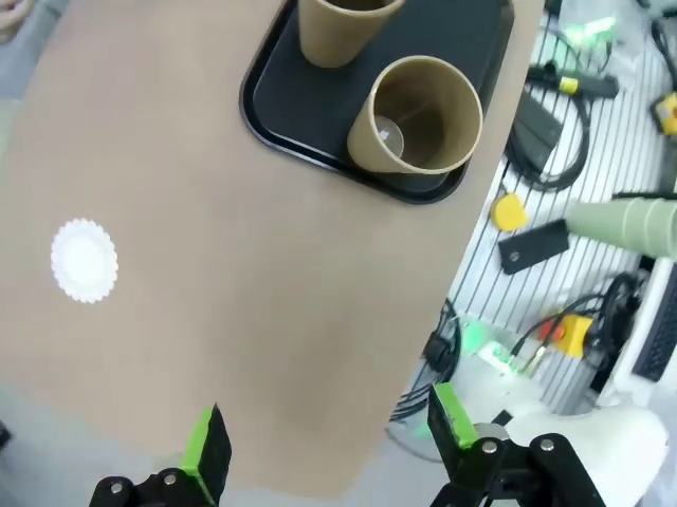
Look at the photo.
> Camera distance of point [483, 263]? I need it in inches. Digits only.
24.2
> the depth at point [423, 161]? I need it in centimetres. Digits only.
38.1
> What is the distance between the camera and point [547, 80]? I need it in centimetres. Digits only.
53.9
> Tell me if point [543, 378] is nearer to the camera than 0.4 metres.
Nope.
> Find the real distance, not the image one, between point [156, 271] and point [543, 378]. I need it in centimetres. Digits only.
71.8
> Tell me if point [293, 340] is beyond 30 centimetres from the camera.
Yep.
